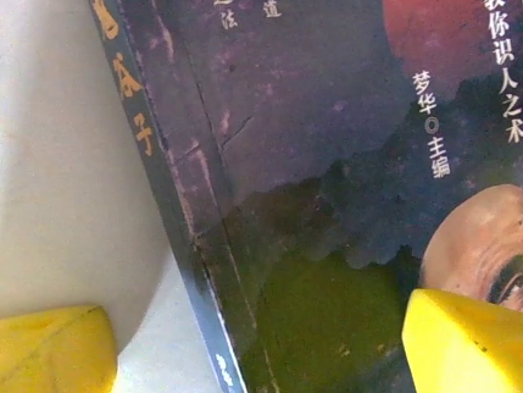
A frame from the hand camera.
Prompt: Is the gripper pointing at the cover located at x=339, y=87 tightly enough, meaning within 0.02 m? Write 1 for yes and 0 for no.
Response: 0

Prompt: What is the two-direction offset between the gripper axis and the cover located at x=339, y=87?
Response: right by 0.015 m, up by 0.044 m

